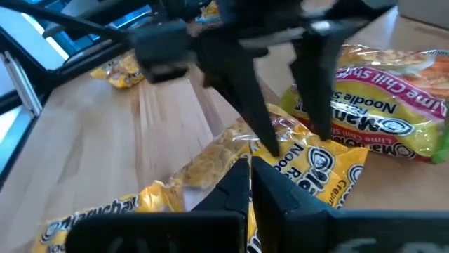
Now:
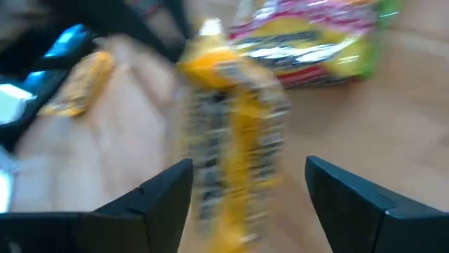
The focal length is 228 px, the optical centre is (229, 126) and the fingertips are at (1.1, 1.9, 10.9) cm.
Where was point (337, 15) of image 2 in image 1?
[416, 99]
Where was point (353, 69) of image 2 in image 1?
[425, 151]
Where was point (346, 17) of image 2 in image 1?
[424, 103]
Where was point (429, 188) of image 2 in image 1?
out of view
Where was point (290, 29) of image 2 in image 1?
[367, 94]
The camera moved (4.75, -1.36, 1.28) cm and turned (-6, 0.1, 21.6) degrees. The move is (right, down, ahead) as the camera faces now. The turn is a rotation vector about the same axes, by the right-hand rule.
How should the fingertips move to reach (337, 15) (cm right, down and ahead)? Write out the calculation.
Same point in image 1: (416, 99)
Lens distortion: small
Corrected for the turn = (416, 99) rotated by (6, -0.1, -21.6) degrees = (393, 5)
Parallax in x = 393 - 337 = 56 px
Pixels from centre = 393 - 229 = 164 px
Depth = (focal length × move right - pixels from centre × move ahead) / parallax = (228 × 4.75 - 164 × 1.28) / 56 = (1083 - 209.92) / 56 = 873.08 / 56 = 15.6 cm
Right of the camera = (x - centre x) × depth / focal length = (337 - 229) × 15.6 / 228 = 7.4 cm
Down from the camera = (y - centre y) × depth / focal length = (15 - 126) × 15.6 / 228 = -7.6 cm
From the fingertips = (right, down, depth) - fingertips = (7.4, -7.6, 15.6) - (1.1, 1.9, 10.9) = (6.3, -9.5, 4.7) cm
Between the fingers? no
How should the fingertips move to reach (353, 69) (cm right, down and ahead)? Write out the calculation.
Same point in image 1: (425, 151)
Lens distortion: small
Corrected for the turn = (425, 151) rotated by (6, -0.1, -21.6) degrees = (417, 53)
Parallax in x = 417 - 353 = 64 px
Pixels from centre = 417 - 229 = 188 px
Depth = (focal length × move right - pixels from centre × move ahead) / parallax = (228 × 4.75 - 188 × 1.28) / 64 = (1083 - 240.64) / 64 = 842.36 / 64 = 13.2 cm
Right of the camera = (x - centre x) × depth / focal length = (353 - 229) × 13.2 / 228 = 7.2 cm
Down from the camera = (y - centre y) × depth / focal length = (69 - 126) × 13.2 / 228 = -3.3 cm
From the fingertips = (right, down, depth) - fingertips = (7.2, -3.3, 13.2) - (1.1, 1.9, 10.9) = (6.1, -5.2, 2.3) cm
Between the fingers? no
